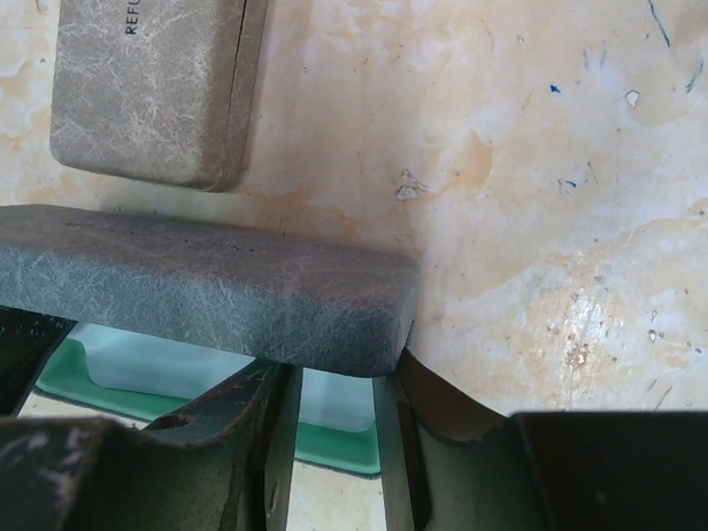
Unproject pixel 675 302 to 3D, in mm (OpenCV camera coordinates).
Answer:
(112, 13, 156)

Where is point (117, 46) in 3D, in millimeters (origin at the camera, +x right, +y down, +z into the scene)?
(-83, -77, 158)

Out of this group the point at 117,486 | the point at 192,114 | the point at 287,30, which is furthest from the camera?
the point at 287,30

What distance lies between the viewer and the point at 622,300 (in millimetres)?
159

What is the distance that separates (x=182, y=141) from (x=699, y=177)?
177mm

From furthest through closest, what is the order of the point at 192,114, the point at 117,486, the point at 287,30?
the point at 287,30 → the point at 192,114 → the point at 117,486

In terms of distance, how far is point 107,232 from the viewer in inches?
6.07

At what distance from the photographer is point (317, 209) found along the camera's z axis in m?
0.18

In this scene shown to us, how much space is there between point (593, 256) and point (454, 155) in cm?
6.2

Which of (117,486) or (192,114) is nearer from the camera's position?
(117,486)

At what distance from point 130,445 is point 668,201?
0.584 ft

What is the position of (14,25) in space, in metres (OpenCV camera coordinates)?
(-0.158, -0.111, 0.208)

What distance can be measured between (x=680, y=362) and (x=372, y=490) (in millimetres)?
124

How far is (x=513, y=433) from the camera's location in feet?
0.13

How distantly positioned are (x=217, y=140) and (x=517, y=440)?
5.92 inches

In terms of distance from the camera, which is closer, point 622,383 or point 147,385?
point 622,383

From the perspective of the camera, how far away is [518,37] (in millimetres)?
163

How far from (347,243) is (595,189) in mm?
92

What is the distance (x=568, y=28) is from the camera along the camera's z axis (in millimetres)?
160

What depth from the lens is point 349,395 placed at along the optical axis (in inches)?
6.95

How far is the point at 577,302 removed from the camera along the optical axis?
163 millimetres

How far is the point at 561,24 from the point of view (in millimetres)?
160

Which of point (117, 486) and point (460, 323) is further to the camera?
point (460, 323)
